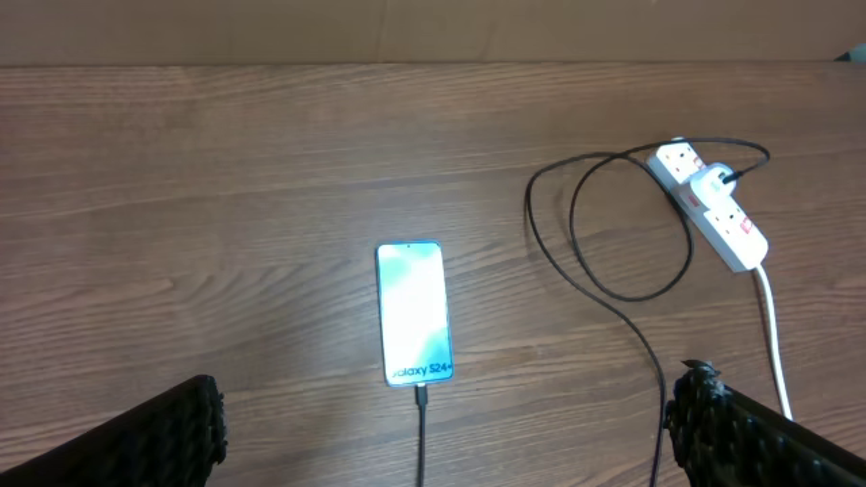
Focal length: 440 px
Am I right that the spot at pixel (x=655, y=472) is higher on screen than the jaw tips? no
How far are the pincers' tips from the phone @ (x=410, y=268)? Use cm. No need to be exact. around 41 centimetres
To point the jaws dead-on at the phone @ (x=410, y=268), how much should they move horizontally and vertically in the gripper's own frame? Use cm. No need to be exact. 3 centimetres to the left, then 18 centimetres down
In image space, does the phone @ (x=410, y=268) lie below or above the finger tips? above
